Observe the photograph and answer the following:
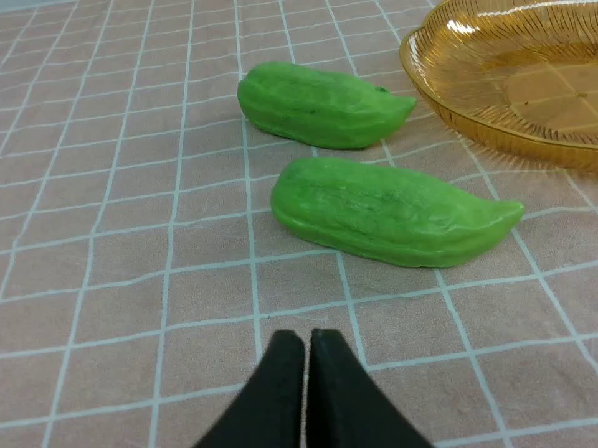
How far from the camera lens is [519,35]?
17.78 inches

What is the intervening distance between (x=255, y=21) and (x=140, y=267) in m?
0.336

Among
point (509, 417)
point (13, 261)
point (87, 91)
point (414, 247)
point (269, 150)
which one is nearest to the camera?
point (509, 417)

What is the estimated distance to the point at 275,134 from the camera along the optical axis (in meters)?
0.409

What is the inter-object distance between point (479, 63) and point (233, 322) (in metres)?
0.295

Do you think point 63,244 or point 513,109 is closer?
point 63,244

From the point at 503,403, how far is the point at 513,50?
310mm

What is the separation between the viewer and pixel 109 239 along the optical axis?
1.116 feet

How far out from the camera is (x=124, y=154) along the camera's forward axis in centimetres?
40.8

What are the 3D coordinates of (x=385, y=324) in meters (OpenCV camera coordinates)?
(0.042, 0.049, 0.276)

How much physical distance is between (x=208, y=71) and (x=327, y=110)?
170 millimetres

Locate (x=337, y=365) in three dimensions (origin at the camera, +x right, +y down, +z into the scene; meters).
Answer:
(0.007, 0.025, 0.097)

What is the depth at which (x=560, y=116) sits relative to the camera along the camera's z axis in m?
0.394

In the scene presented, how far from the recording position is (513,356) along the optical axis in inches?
10.10

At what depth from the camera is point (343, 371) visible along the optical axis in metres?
0.095

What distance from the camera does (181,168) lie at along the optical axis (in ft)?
1.276

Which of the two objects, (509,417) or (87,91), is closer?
(509,417)

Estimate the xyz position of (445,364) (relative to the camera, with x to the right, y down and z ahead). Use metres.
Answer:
(0.067, 0.064, 0.256)

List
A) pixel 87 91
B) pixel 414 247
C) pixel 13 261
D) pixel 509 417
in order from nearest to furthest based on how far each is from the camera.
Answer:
pixel 509 417
pixel 414 247
pixel 13 261
pixel 87 91

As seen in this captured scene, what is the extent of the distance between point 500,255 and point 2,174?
338 mm

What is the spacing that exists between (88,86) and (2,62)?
117 millimetres

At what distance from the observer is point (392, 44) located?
1.642ft

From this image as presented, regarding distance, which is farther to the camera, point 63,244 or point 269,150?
point 269,150
